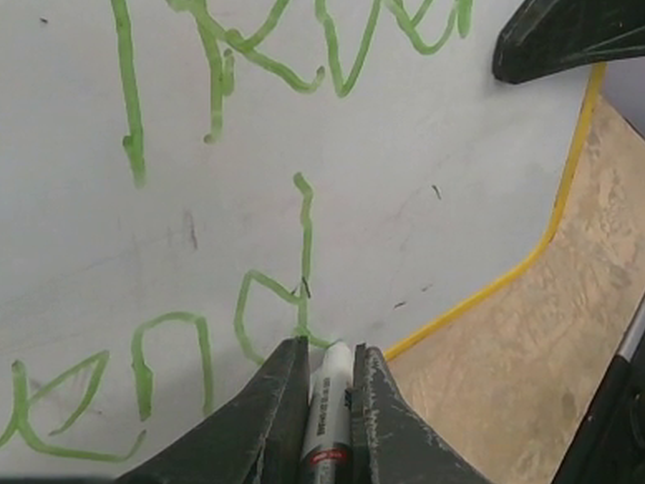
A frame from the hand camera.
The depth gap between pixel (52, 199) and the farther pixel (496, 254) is 103mm.
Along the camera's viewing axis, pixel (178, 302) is 136mm out.
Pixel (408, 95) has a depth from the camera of 146mm.
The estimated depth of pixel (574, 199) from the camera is 509mm.
